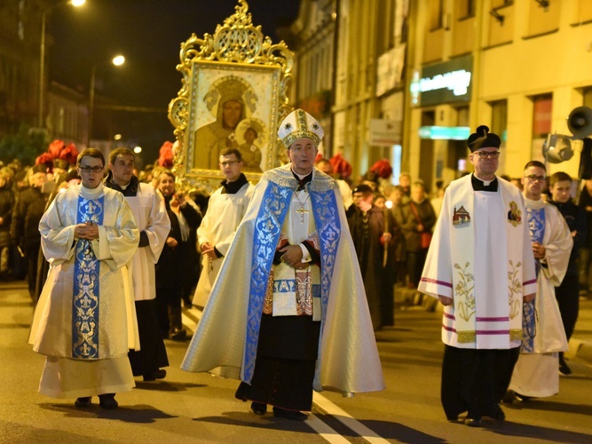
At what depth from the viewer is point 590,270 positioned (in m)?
19.4

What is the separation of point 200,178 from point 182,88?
4.15ft

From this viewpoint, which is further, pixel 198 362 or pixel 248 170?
pixel 248 170

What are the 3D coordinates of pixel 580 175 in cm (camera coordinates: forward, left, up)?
(1438, -334, 55)

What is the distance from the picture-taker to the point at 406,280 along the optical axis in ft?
69.5

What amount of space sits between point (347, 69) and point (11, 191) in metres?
25.2

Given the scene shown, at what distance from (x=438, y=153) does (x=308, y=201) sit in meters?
21.3

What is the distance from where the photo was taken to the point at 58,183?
1386cm

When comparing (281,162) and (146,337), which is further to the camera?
(281,162)

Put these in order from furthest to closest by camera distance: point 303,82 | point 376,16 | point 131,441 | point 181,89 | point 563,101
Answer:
point 303,82
point 376,16
point 563,101
point 181,89
point 131,441

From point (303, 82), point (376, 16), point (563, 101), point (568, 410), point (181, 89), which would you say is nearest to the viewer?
point (568, 410)

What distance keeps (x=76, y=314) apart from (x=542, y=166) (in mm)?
3931

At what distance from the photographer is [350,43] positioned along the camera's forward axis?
44132 millimetres

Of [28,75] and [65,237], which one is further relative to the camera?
[28,75]

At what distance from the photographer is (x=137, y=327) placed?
372 inches

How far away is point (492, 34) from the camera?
1025 inches

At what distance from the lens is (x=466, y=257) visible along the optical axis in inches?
351

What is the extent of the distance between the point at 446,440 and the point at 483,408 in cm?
71

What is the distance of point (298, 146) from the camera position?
8883mm

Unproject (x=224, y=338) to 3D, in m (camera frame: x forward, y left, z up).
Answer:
(8.93, 0.52, -0.85)

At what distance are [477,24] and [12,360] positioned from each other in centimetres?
1766

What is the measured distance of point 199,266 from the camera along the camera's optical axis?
17.5m

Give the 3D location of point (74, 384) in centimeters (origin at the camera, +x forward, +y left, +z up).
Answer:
(903, 164, -120)
